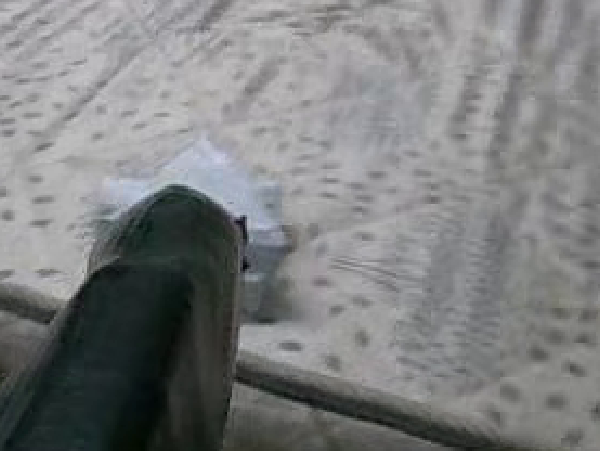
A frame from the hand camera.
| closer: the spot at column 588, row 334 or the spot at column 410, row 87 | The spot at column 588, row 334. |
| closer: the spot at column 399, row 42 or the spot at column 230, row 178 | The spot at column 230, row 178. |
| closer: the spot at column 566, row 18 or the spot at column 401, row 369 | The spot at column 401, row 369. |
| camera range to the spot at column 321, row 1 | 560 mm. |
| d(the spot at column 401, row 369, the spot at column 410, row 87) | 199 mm. |
| distance the spot at column 588, row 334 to the spot at column 230, row 178 | 158 mm. |
| true distance the spot at column 566, row 18 to the spot at column 321, row 1 | 160 mm. |
